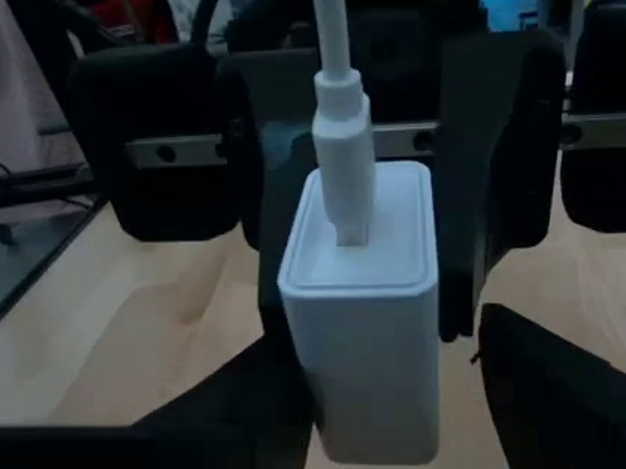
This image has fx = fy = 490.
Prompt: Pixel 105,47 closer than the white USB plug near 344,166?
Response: No.

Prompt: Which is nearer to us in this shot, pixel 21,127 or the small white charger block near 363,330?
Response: The small white charger block near 363,330.

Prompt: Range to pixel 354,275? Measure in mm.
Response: 72 mm.

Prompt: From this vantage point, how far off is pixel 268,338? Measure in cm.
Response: 8.5 cm.

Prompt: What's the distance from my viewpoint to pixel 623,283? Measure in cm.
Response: 31.7 cm.

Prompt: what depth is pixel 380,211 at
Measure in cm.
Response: 7.9 cm.

